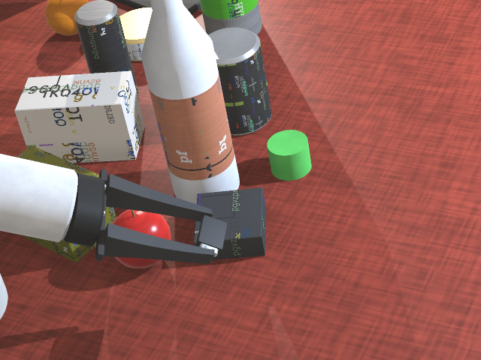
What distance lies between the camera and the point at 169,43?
1.199 meters

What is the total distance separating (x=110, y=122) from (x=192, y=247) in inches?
12.63

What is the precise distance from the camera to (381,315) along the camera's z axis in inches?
45.69

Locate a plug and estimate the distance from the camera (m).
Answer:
[211,234], 1.128 m

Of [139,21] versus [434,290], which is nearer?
[434,290]

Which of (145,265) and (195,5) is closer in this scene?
(145,265)

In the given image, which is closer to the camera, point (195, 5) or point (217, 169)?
point (217, 169)

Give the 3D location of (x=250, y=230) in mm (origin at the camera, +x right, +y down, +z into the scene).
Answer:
(11, 53, 1241)

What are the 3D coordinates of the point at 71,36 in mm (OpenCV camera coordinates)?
(-234, -200, 1647)

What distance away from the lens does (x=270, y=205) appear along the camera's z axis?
51.61 inches

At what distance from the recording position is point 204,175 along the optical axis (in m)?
1.296

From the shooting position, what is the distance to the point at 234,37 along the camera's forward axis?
1380 millimetres

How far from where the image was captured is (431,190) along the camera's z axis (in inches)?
50.76

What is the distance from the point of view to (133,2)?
1671 mm

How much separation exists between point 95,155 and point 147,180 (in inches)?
3.13

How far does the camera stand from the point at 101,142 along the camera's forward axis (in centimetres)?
139.7

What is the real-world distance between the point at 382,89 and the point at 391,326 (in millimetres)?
390

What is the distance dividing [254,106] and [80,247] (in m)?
0.270
